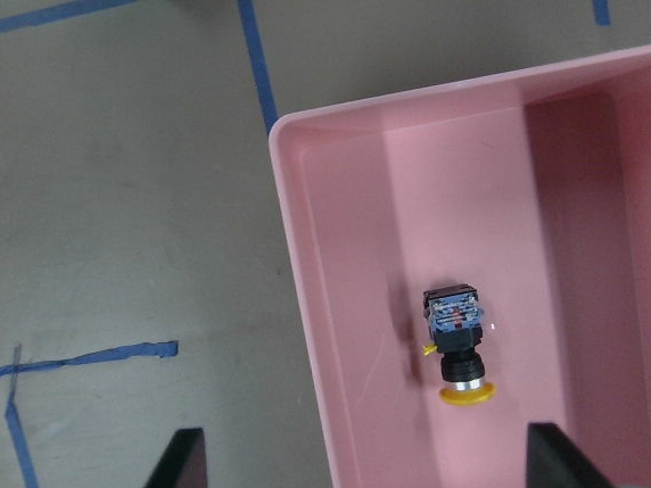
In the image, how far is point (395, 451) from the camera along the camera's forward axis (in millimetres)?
388

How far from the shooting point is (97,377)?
1.273ft

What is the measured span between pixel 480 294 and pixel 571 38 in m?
0.185

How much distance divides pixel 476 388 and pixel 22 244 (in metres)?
0.332

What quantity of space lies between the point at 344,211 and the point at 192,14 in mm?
169

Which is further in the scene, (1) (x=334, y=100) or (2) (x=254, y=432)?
(2) (x=254, y=432)

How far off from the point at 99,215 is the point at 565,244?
331 millimetres

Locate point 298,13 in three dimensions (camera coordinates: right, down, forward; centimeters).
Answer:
(-1.8, -15.7, 35.9)

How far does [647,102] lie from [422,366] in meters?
0.229

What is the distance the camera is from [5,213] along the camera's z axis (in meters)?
0.375

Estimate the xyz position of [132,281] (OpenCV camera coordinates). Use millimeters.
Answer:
(-139, 27, 380)

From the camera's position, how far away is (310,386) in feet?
1.266

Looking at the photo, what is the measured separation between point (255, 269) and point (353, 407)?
0.407 ft

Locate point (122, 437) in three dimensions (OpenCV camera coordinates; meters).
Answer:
(-0.152, 0.145, 0.393)

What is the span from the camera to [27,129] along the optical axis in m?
0.369

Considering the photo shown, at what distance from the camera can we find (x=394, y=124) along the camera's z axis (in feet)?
1.151

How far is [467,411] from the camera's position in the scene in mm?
386

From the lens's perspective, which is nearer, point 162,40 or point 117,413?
point 162,40

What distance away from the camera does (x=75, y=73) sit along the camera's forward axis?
365 millimetres

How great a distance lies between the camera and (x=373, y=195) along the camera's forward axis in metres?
0.371
